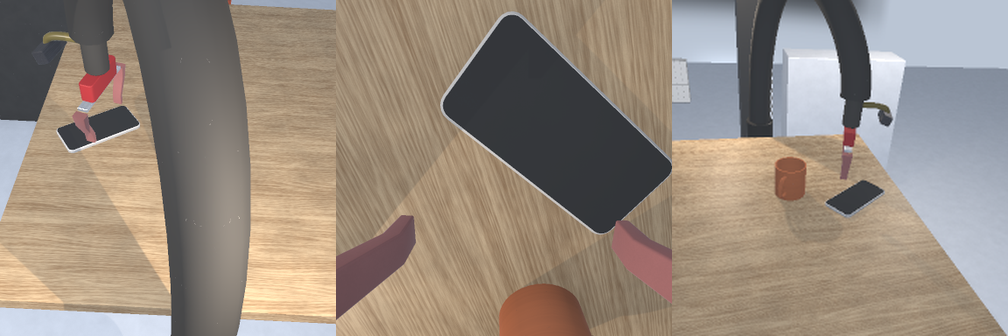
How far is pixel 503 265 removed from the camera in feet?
0.76

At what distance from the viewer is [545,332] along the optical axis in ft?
0.64

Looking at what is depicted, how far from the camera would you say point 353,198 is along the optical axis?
0.21m

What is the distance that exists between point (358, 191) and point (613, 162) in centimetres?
18.8

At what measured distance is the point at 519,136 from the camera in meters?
0.19

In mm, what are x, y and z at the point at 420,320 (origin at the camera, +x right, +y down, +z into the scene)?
(-76, 139, 248)

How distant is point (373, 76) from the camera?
18.3cm

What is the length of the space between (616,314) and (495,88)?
0.23 meters

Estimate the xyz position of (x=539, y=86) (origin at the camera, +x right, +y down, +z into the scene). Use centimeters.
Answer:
(2.3, -5.2, 18.1)

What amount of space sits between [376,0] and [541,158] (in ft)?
0.46

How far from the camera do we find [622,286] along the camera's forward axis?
24.4 centimetres

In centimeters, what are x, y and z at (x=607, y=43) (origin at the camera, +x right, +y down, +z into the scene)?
(6.6, -7.9, 18.3)

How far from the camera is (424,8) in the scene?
0.565 feet

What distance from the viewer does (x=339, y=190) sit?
20.6cm

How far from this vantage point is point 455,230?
0.22 m

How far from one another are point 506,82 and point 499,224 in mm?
107
